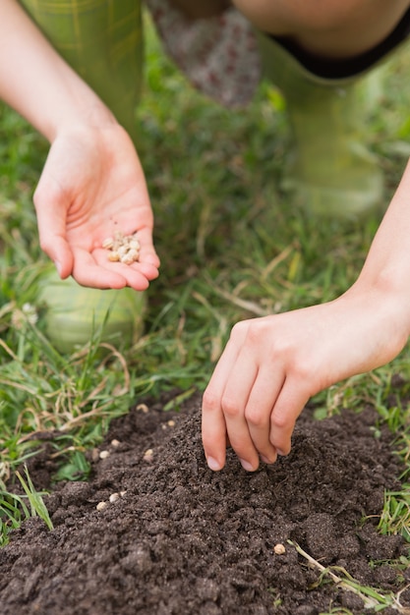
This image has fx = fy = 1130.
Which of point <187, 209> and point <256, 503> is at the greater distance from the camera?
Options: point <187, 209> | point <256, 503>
point <187, 209>
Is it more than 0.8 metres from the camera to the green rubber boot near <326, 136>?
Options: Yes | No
Yes
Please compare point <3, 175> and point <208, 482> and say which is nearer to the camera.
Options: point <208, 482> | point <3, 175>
point <208, 482>
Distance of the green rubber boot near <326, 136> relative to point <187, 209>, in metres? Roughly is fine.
0.2 metres.
